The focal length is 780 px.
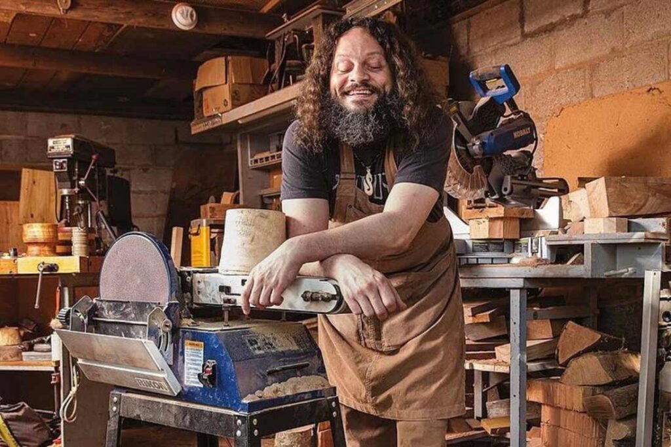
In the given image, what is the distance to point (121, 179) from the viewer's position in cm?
415

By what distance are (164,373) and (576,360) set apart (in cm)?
156

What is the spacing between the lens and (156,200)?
639 centimetres

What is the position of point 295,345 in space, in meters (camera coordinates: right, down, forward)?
(-0.08, 0.25, 1.60)

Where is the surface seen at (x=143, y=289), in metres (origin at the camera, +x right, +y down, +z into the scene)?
(-0.41, 0.14, 1.65)

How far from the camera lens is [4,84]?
578 centimetres

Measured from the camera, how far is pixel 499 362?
105 inches

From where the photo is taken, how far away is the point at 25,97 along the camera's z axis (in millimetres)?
6000

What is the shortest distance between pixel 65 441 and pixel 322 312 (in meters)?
2.06

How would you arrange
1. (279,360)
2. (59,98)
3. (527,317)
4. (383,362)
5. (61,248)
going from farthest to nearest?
(59,98) > (61,248) > (527,317) > (383,362) > (279,360)

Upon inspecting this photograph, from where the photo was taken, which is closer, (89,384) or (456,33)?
(89,384)

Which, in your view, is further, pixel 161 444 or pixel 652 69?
pixel 161 444

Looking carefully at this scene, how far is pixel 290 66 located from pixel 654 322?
2.41m

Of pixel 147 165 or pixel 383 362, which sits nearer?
pixel 383 362

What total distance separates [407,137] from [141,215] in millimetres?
4780

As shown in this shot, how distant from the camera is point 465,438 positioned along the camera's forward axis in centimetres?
294

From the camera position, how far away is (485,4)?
375 cm

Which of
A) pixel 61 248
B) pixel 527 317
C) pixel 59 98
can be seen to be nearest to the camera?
pixel 527 317

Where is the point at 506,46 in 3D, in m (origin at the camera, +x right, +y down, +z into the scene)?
(0.80, -0.83, 3.64)

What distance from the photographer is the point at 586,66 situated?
3.23 m

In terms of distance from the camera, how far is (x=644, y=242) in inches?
87.2

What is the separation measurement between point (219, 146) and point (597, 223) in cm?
459

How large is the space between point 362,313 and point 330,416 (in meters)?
0.28
